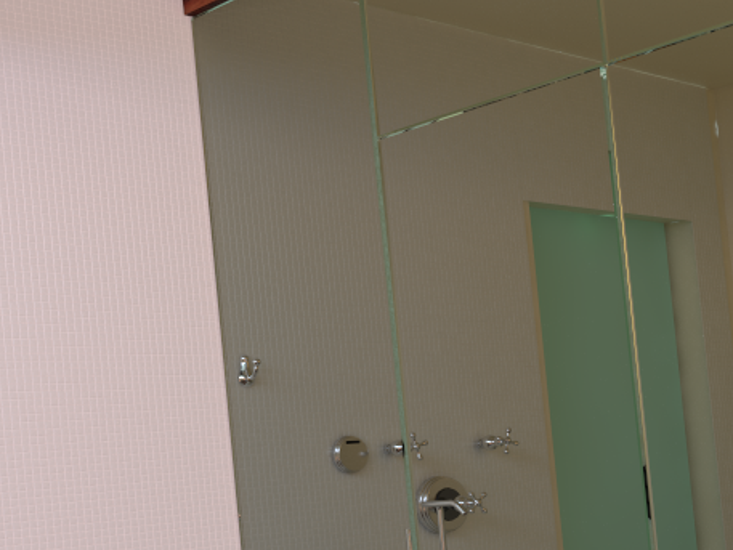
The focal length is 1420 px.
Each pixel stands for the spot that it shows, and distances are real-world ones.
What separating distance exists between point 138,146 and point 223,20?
0.41m

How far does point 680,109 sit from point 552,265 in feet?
1.40

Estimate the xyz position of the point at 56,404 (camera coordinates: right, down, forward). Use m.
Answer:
(-0.74, 0.31, 3.46)

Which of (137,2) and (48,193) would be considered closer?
(48,193)

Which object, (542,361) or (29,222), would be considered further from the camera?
(29,222)

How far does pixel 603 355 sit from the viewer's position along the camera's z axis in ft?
9.33

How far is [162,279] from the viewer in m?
3.73

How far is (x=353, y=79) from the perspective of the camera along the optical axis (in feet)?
11.4

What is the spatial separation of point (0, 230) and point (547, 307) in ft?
4.39

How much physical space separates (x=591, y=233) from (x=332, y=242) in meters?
0.80

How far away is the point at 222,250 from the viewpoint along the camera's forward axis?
382cm

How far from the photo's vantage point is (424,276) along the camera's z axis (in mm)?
3243

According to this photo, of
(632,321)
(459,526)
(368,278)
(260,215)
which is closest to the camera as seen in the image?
(632,321)

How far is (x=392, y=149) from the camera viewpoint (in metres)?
3.35

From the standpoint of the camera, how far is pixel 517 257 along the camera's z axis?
303cm

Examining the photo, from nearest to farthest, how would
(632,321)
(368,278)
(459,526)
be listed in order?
(632,321)
(459,526)
(368,278)

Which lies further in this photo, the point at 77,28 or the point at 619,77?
the point at 77,28

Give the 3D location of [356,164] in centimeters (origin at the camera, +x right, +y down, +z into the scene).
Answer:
(-2, -26, 344)

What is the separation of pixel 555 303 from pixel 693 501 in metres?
0.52

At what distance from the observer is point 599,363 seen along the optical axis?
285 cm

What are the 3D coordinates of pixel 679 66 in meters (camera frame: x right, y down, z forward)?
(0.60, -0.40, 2.75)

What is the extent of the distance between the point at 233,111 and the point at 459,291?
3.16 feet

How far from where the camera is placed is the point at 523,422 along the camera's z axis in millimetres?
2996
